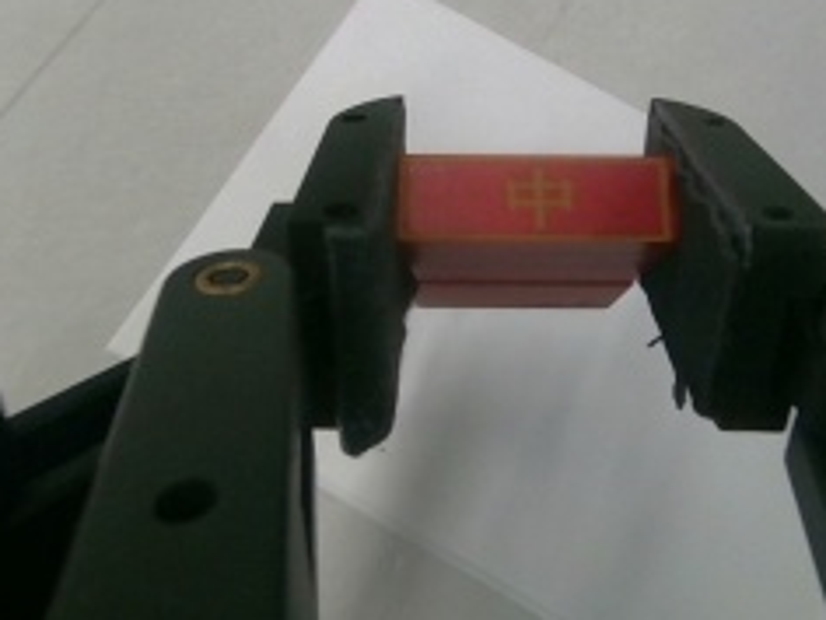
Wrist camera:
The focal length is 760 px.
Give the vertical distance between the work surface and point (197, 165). 0.0 inches.
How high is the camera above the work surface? 6.2 inches.
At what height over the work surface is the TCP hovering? 2.2 inches.
